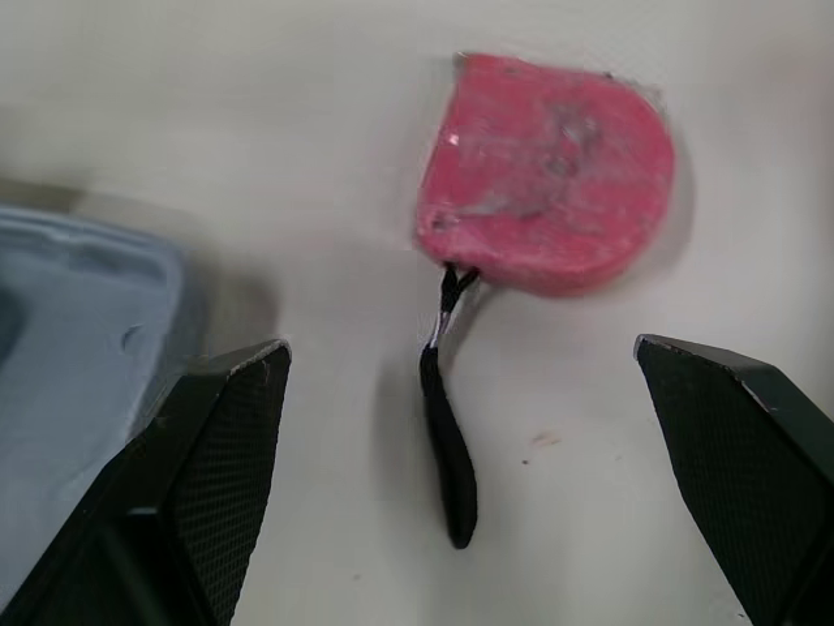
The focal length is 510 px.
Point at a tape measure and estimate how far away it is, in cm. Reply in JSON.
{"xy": [549, 171], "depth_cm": 13.0}
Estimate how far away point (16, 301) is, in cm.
13.9
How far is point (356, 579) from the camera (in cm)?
11.3
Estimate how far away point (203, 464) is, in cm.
6.2
